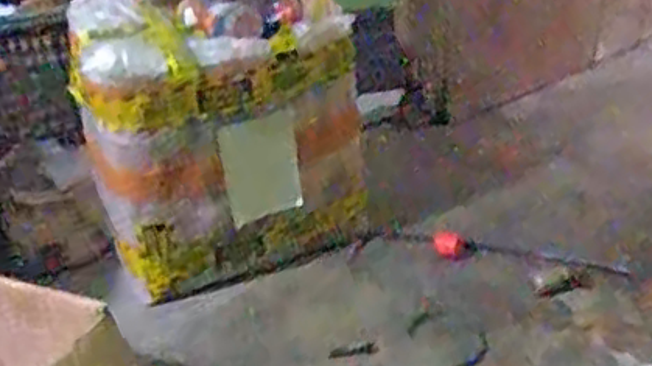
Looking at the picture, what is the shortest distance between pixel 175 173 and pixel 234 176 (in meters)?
0.090

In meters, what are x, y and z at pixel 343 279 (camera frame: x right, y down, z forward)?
(0.024, 0.134, 1.243)

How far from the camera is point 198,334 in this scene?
3.992 ft

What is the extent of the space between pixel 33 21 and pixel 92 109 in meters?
0.248

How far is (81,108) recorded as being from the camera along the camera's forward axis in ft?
3.612

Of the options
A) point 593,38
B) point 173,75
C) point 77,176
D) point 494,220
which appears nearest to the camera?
point 173,75

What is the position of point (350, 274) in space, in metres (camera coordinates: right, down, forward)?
(0.035, 0.129, 1.248)

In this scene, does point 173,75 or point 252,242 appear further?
point 252,242

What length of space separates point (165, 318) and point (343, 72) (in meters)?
0.406

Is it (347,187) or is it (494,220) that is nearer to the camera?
(347,187)

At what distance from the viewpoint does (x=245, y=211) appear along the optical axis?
4.000ft

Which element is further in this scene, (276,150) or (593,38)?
(593,38)

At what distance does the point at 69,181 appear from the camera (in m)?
1.205

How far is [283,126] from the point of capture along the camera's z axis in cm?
120.3

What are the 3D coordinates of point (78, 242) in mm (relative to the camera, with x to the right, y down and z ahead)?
(-347, 83, 1290)

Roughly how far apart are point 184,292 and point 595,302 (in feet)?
1.810

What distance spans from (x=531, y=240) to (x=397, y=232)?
0.241 metres

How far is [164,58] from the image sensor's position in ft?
3.511

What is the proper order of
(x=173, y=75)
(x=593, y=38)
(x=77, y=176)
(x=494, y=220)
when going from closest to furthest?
(x=173, y=75) < (x=77, y=176) < (x=494, y=220) < (x=593, y=38)

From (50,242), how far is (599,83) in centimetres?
88.9

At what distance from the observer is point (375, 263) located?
1253 millimetres

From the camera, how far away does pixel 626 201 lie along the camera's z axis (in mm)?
1364

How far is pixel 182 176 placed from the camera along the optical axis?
1.235 m
